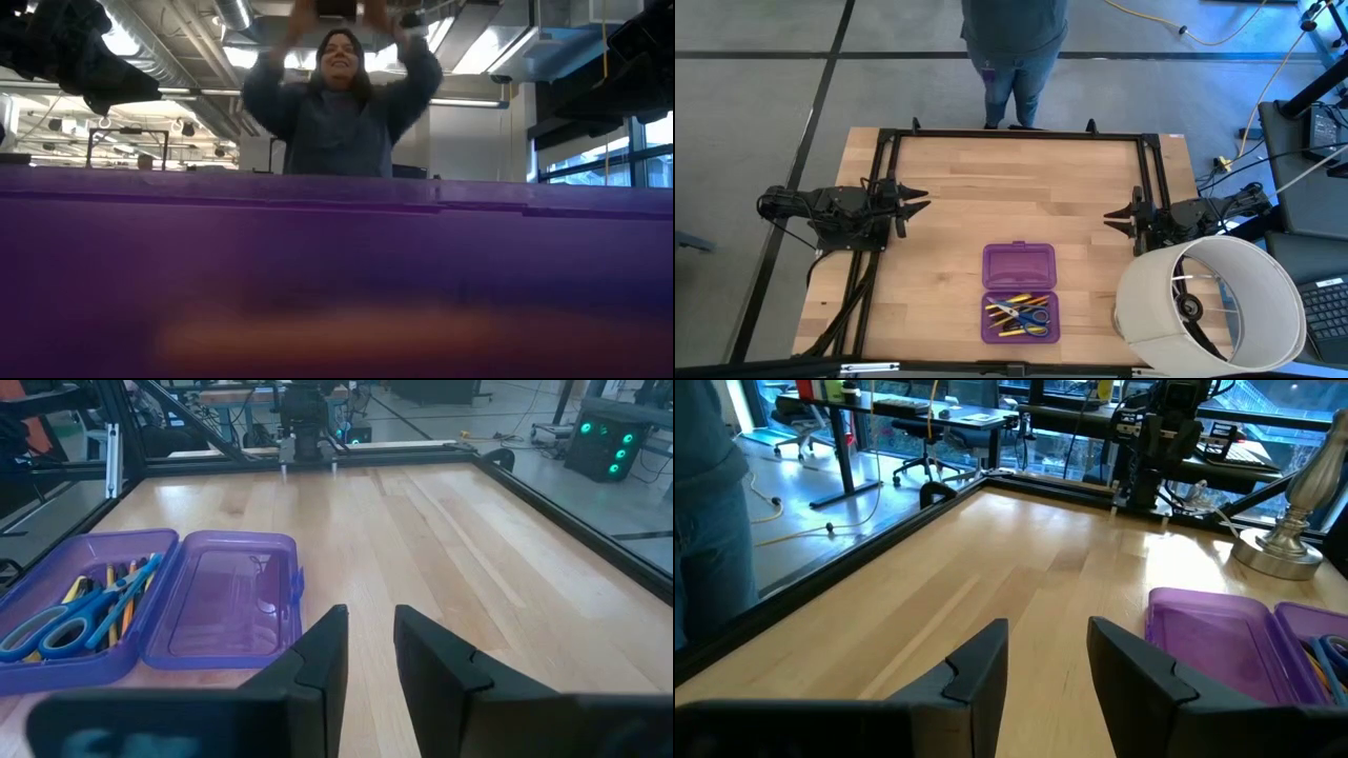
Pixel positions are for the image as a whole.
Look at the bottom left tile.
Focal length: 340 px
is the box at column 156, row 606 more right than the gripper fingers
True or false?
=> False.
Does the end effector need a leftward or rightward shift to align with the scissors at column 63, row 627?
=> Left.
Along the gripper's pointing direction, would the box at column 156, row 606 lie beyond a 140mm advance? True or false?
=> True.
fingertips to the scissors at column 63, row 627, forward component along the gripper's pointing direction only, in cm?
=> 16.7cm.
